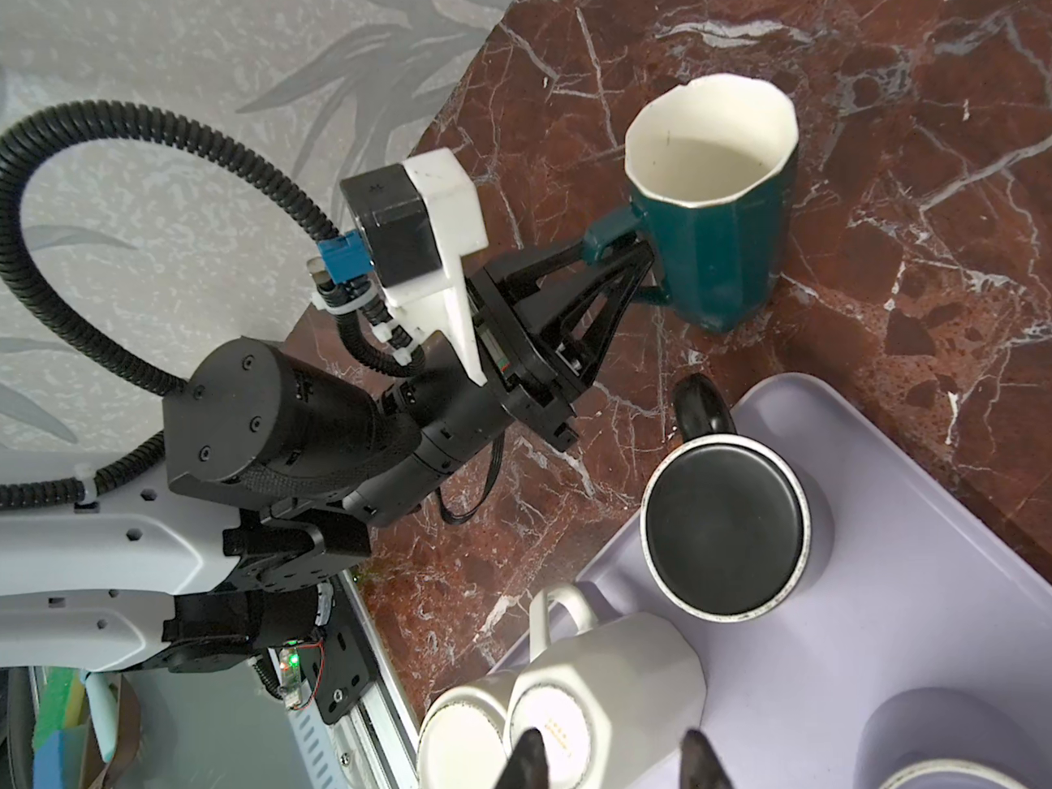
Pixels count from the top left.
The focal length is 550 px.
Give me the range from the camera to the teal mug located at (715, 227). 26.0 cm.
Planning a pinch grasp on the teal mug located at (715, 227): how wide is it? Maybe 7.8 cm.
